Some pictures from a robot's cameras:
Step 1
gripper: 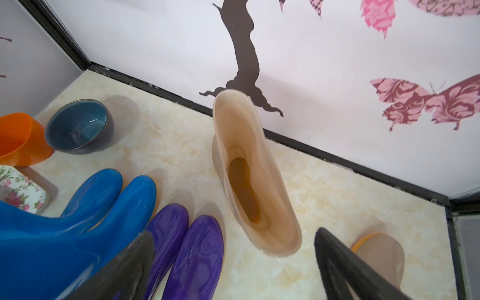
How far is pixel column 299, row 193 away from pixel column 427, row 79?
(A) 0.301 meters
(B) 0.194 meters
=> (A)
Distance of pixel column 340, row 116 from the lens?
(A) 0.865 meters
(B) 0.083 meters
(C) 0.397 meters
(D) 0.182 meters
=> (C)
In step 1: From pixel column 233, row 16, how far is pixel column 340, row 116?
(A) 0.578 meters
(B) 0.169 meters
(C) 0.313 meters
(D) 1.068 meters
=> (C)
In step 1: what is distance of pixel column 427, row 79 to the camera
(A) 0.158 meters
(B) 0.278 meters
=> (B)
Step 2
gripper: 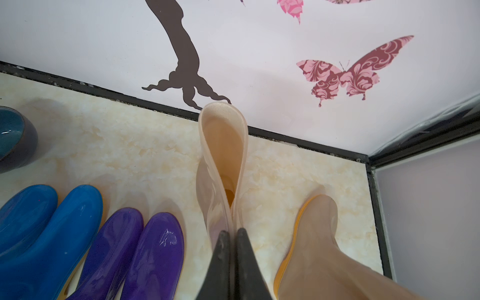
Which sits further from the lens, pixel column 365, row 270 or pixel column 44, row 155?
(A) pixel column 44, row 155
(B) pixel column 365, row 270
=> (A)
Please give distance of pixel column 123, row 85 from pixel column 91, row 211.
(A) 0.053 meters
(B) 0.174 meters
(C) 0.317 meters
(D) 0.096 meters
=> (C)
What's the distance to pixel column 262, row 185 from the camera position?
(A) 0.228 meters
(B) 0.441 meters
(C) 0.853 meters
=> (B)
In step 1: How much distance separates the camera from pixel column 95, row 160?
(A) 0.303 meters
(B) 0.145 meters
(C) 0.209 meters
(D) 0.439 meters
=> (D)
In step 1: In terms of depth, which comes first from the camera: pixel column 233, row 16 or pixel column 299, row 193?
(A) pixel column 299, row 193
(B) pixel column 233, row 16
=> (B)
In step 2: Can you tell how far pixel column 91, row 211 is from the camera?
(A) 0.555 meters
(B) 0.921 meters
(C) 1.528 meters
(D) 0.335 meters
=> (D)
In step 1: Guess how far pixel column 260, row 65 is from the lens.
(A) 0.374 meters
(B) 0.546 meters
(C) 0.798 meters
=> (A)
